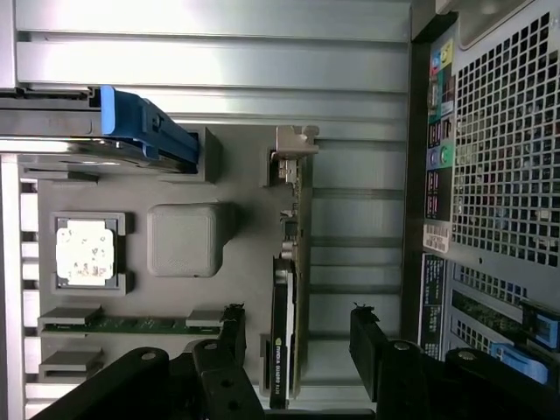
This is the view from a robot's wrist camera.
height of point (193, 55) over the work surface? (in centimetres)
0.0
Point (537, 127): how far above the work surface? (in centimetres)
12.5
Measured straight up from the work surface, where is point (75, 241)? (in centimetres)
2.2
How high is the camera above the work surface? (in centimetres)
28.1
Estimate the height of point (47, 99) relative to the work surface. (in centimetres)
15.5
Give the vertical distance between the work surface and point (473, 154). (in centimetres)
7.6
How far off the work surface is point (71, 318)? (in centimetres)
3.2
